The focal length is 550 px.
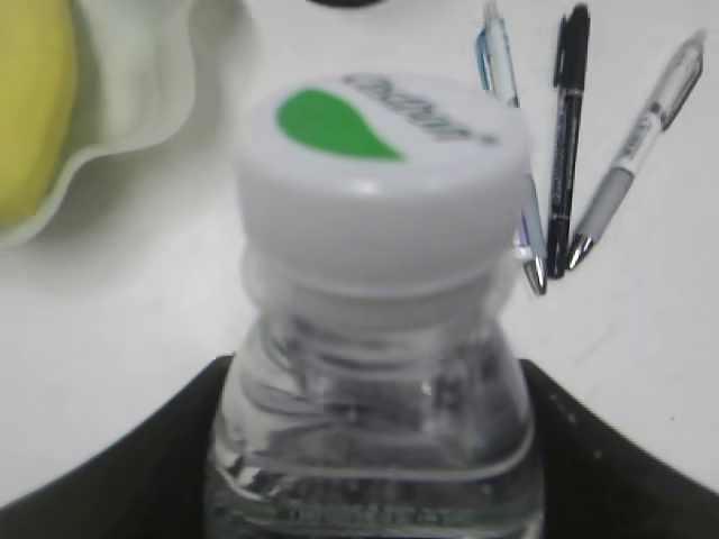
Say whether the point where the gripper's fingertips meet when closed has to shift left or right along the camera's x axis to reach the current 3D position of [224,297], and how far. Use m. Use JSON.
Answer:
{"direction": "left", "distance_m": 0.065}

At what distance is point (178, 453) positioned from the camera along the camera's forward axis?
8.2cm

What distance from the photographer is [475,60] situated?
289 millimetres

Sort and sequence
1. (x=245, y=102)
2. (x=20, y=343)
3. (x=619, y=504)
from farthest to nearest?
(x=245, y=102) > (x=20, y=343) > (x=619, y=504)

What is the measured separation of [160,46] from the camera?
0.881 ft

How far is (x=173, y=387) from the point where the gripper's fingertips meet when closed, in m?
0.15

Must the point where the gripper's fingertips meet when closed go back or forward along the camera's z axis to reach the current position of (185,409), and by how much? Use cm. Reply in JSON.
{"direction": "back", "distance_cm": 2.7}

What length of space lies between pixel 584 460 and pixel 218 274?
0.656ft

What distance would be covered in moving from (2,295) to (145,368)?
7.2cm

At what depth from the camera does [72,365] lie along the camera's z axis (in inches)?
9.44

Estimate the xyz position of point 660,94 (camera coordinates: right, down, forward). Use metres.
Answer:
(0.155, -0.080, 0.290)

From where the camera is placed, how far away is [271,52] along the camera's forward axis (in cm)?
28.5

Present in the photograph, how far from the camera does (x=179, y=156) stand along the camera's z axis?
26.7 cm

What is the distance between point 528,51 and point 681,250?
12.7 centimetres

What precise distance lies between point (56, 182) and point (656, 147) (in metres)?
0.28

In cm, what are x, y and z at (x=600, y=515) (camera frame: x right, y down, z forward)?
(3.1, 3.5, 7.3)

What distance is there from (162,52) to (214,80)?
0.03m

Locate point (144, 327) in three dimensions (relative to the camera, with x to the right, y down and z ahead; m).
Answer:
(-0.096, 0.035, 0.246)

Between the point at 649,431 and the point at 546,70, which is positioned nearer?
the point at 649,431

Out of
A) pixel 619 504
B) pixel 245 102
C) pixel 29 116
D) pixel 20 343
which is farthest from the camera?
pixel 245 102

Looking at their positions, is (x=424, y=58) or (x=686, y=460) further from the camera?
(x=424, y=58)

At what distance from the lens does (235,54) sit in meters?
0.28

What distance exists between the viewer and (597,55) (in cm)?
29.4

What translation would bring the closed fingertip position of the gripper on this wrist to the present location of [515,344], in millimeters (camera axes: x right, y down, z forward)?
(68, 8, 133)

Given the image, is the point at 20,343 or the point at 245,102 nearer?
the point at 20,343

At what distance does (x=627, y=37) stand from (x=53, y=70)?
0.28 metres

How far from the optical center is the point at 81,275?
9.85 inches
